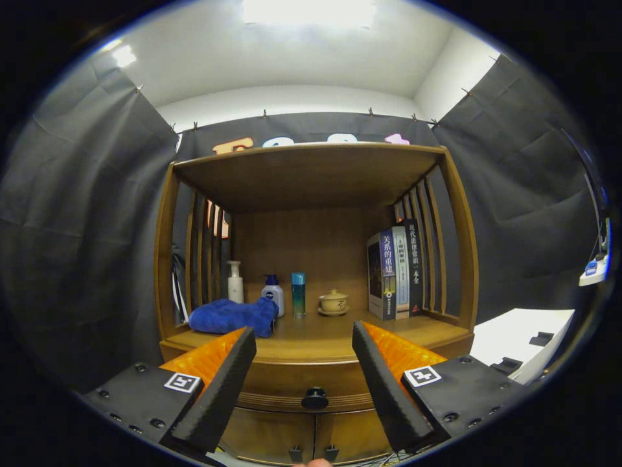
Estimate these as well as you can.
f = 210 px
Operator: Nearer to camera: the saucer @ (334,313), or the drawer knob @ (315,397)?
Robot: the drawer knob
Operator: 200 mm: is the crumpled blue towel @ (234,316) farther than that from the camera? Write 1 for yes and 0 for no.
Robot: 1
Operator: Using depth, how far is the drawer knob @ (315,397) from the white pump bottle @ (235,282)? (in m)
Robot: roughly 0.432 m
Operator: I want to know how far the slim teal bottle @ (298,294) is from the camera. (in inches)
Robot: About 22.5 in.
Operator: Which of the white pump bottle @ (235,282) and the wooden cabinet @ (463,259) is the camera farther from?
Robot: That would be the white pump bottle.
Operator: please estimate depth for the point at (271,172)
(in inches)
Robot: Roughly 17.3 in from the viewpoint.
